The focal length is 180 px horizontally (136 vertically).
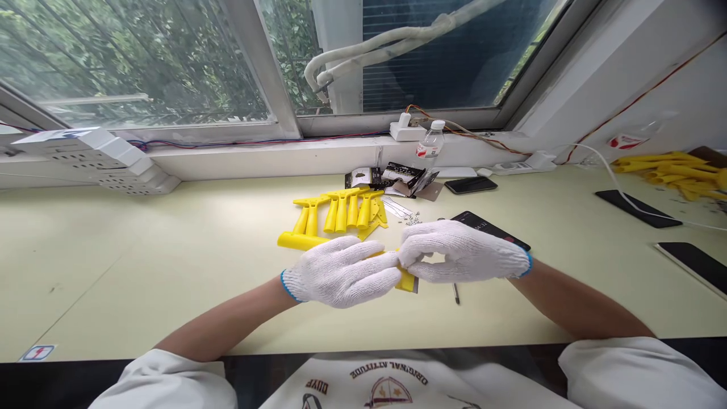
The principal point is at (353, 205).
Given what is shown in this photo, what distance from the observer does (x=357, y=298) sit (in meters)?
0.168

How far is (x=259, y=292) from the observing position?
0.812 feet

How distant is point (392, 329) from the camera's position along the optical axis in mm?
309

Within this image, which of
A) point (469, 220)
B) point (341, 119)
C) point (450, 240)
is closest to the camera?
point (450, 240)

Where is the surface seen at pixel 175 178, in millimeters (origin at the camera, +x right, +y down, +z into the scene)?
(-647, -128, 655)

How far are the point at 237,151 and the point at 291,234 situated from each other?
0.493 meters

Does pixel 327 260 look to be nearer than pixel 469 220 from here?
Yes

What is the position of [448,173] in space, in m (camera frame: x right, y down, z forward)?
(0.326, -0.145, 0.616)

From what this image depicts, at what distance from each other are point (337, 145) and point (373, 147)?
4.44 inches

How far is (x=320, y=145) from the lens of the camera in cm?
56.7

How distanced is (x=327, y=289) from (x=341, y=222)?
11.36 inches

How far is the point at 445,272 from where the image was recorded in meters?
0.189

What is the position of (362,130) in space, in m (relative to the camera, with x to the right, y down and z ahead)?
(0.030, -0.336, 0.613)

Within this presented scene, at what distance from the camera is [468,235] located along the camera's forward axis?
185 mm

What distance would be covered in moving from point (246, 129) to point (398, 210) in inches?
22.50

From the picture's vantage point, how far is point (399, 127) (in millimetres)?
540

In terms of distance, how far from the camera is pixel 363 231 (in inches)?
18.13

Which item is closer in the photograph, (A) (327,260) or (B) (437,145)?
(A) (327,260)

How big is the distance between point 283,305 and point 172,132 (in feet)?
2.423

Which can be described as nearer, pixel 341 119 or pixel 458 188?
pixel 341 119

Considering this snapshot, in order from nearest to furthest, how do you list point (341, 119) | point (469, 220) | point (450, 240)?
point (450, 240) → point (469, 220) → point (341, 119)

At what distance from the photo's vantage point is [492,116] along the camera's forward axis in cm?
58.4

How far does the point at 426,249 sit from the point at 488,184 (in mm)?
740
